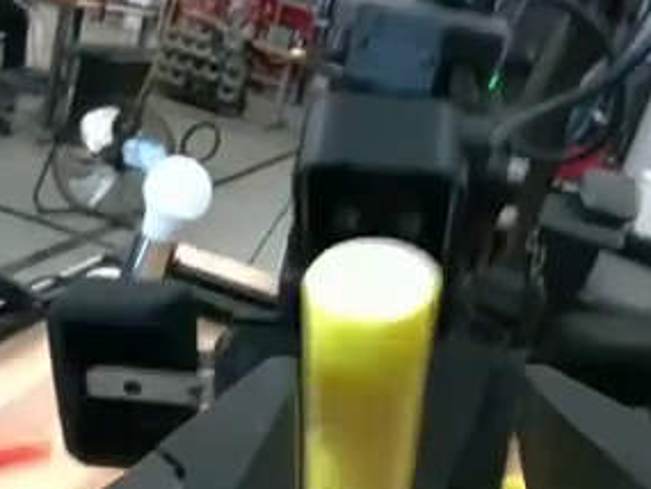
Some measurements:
camera proximity the surface at (165, 423) vs the surface at (46, 94): The surface at (165, 423)
deeper of the surface at (572, 403) and the surface at (90, 174): The surface at (90, 174)
depth reading for the surface at (291, 28): 15.8 ft
how much farther the surface at (39, 33) is than the surface at (101, 446): 12.7 ft
dist the surface at (572, 403) to the surface at (101, 446): 0.6 ft
est. distance the surface at (90, 174) to the surface at (39, 33): 4.1 ft
